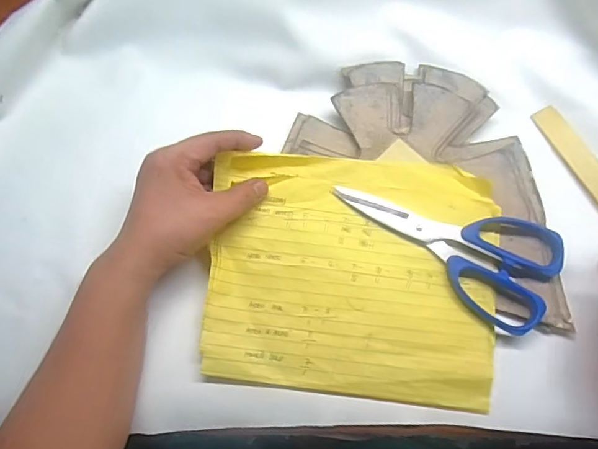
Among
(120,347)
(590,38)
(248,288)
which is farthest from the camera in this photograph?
(590,38)

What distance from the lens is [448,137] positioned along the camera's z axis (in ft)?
1.282

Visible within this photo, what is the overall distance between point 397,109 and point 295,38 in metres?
0.111

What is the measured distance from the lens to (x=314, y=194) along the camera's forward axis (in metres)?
0.373

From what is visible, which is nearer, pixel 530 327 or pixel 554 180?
pixel 530 327

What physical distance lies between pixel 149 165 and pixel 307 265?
0.464 feet

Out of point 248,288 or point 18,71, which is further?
point 18,71

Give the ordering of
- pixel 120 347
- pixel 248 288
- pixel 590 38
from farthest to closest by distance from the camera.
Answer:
pixel 590 38
pixel 248 288
pixel 120 347

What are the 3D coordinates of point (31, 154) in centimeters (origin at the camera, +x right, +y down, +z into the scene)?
(-23.3, -6.1, 39.7)

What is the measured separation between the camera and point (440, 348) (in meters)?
0.344

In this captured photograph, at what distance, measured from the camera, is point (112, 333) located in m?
0.312

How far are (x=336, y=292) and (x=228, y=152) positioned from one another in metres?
0.139

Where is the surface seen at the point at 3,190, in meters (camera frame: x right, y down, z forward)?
(-0.252, -0.029, 0.387)

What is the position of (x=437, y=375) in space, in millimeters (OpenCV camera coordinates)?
(103, 112, 338)

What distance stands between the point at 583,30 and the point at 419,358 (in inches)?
12.48

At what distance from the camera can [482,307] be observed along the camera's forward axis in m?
0.358

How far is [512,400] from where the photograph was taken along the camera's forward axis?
34.3 centimetres

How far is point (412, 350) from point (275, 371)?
105 mm

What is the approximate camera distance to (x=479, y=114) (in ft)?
1.291

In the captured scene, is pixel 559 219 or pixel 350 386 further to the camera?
pixel 559 219

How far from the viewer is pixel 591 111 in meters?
0.407

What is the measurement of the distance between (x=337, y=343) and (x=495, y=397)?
127mm

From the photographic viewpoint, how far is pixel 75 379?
0.298 m
